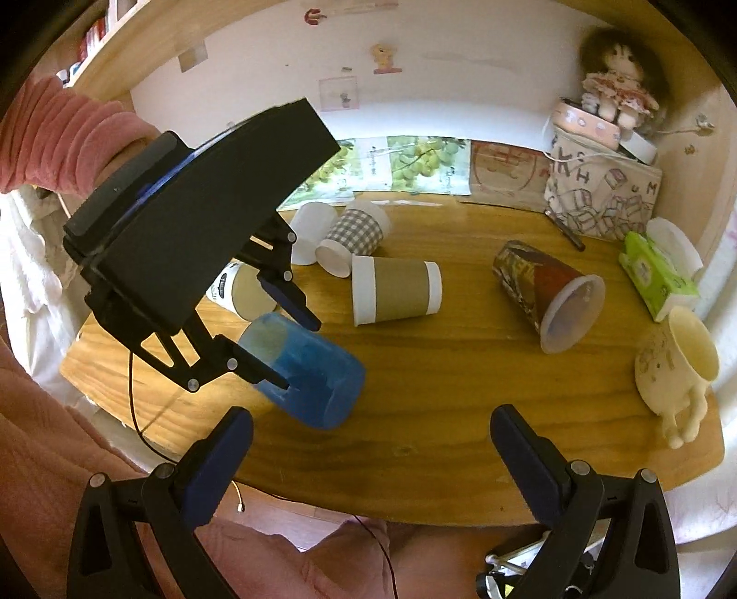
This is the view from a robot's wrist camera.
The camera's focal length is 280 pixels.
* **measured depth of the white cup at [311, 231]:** 343 mm
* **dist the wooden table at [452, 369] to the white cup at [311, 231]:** 239 mm
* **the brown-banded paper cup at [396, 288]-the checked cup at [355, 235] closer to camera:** The brown-banded paper cup
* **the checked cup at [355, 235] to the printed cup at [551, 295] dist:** 218 mm
